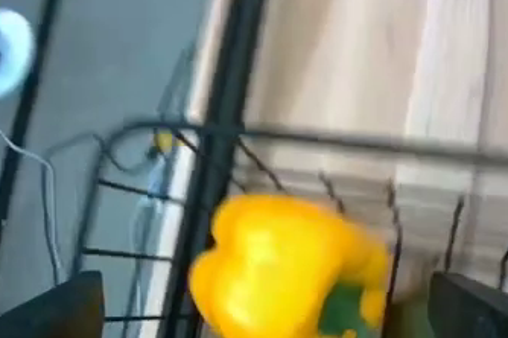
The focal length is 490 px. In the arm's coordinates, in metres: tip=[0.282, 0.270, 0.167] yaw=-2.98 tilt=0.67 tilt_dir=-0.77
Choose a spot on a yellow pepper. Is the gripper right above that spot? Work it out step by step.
Yellow pepper: at (292, 251)
Spot straight below the gripper: (359, 291)
Error right in the picture ≈ -0.022 m
Error up in the picture ≈ 0.016 m
Picture right, in the arm's axes = (cos(yaw), sin(yaw)) = (cos(-2.98), sin(-2.98)) = (-0.987, -0.161)
Picture up, in the arm's axes = (-sin(yaw), cos(yaw)) = (0.161, -0.987)
Move = error right × picture right + error up × picture up = -0.022 × (-0.987, -0.161) + 0.016 × (0.161, -0.987) = (0.024, -0.012) m
Goal = tip + move = (0.282, 0.270) + (0.024, -0.012) = (0.306, 0.258) m
Distance to move = √(0.024² + (-0.012)²) = 0.027 m
Lined up (within 0.02 m)? 0.027 ≥ 0.02, so no
